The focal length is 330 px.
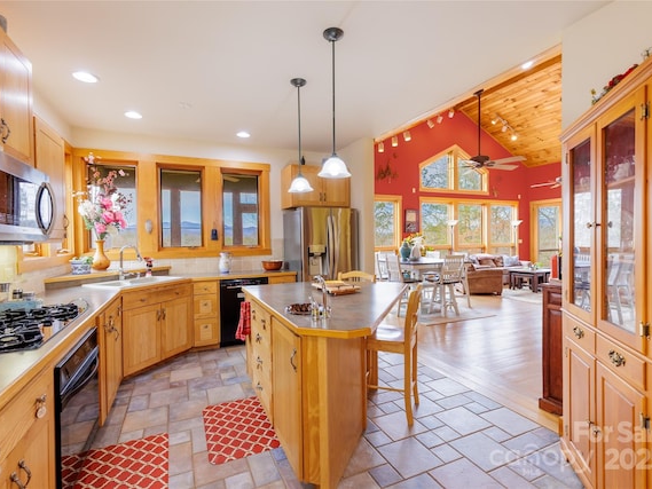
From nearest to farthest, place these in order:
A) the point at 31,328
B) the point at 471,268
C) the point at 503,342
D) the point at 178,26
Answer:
1. the point at 31,328
2. the point at 178,26
3. the point at 503,342
4. the point at 471,268

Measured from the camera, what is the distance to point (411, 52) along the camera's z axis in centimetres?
232

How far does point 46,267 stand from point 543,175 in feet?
36.6

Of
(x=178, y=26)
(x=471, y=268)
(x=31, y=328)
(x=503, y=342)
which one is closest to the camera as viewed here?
(x=31, y=328)

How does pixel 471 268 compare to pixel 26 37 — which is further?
pixel 471 268

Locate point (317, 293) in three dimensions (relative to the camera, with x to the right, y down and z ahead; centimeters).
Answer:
(-6, 38, 255)

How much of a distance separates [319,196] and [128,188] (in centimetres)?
239

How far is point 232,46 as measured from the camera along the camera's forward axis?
7.28ft

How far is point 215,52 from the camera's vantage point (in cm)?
228

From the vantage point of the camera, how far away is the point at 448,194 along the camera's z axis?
28.7ft

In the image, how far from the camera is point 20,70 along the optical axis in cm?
190

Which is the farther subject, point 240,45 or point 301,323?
point 240,45

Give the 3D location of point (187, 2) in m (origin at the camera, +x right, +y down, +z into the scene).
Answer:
(-0.76, -1.32, 1.79)

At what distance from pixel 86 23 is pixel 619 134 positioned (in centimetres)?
285

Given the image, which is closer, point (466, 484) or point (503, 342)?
point (466, 484)

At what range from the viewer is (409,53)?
2329 mm

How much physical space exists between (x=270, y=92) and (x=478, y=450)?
3.11 meters

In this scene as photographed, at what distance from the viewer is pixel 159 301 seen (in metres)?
3.30

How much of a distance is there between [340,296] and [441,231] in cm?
697

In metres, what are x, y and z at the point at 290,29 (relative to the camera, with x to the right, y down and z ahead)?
(-0.22, -1.34, 2.04)

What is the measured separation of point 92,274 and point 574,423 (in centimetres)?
400

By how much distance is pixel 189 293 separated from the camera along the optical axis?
147 inches

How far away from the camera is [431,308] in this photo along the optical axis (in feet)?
18.1
